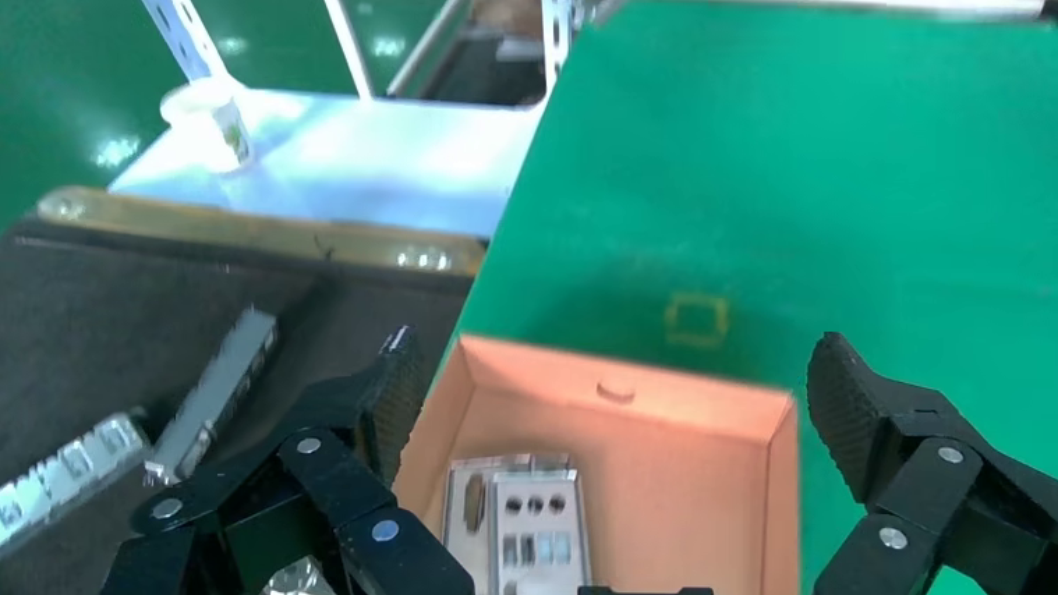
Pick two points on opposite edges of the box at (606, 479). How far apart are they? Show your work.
Physical span ≈ 10.0 cm
Edge pixels: (592, 563), (628, 363)
Span in the image = sqrt((628 - 592)^2 + (563 - 363)^2) = 203 px
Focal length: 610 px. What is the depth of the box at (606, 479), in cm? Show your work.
Distance from the camera = focal length * physical span / span in the image = 610 * 10.0 / 203 = 30.0 cm
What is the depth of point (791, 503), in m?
0.27
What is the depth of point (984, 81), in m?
0.53
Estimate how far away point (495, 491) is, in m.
0.31
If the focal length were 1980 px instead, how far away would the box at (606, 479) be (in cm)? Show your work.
Distance from the camera = focal length * physical span / span in the image = 1980 * 10.0 / 203 = 97.5 cm
